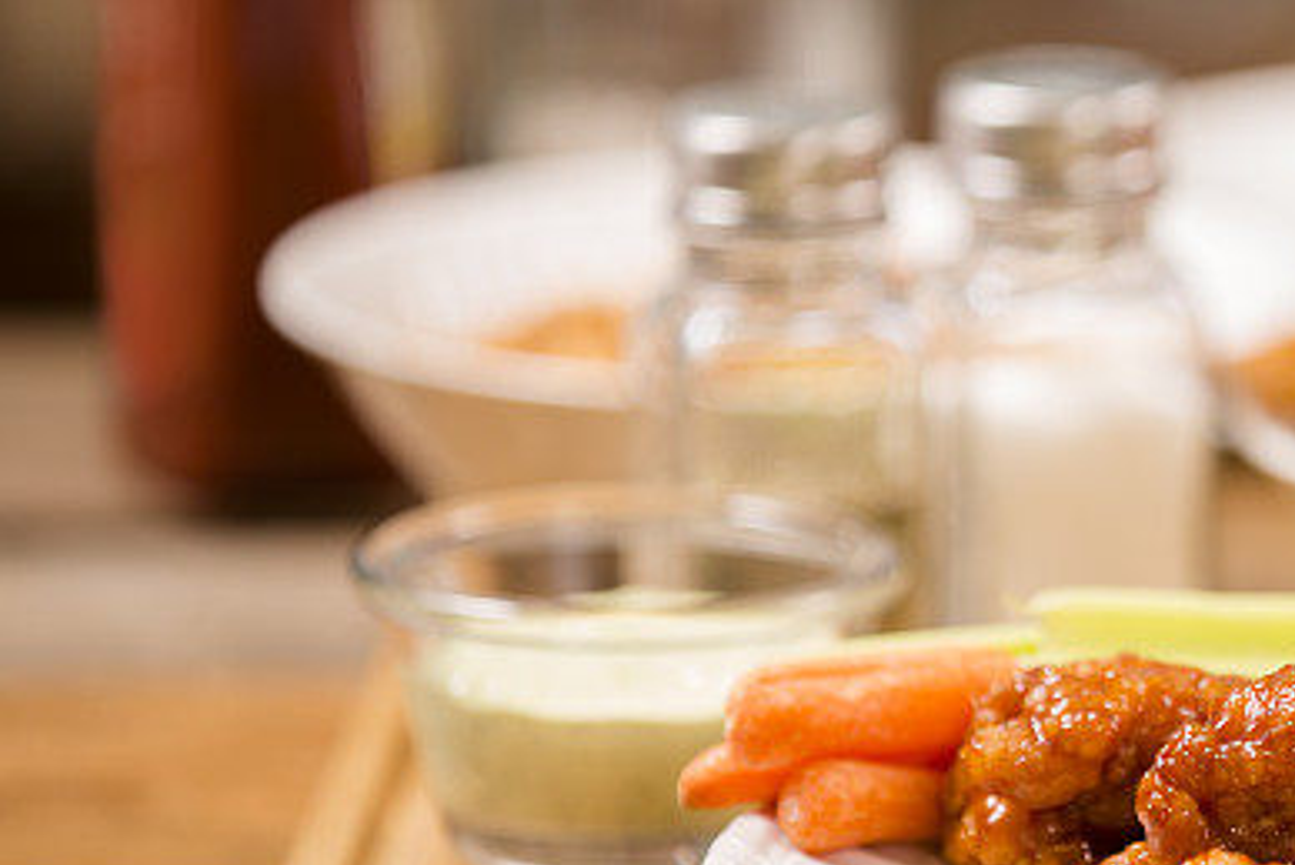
**Teleop here, how wide is the salt shaker at x=1059, y=342 so I can set the jaws, in mm? Digits only.**
39

**How long does the salt shaker at x=1059, y=342 measure from end to end, in mm? Digits only.**
83

